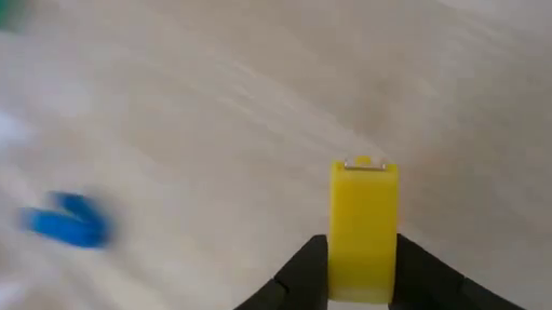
Question: Measuring sideways from the yellow staple remover, which edge of the frame, left or right, could a ruler reach only in the longest distance?
Answer: left

Question: If the camera panned left, would the yellow staple remover's distance from the centre of the view grow?
Answer: yes

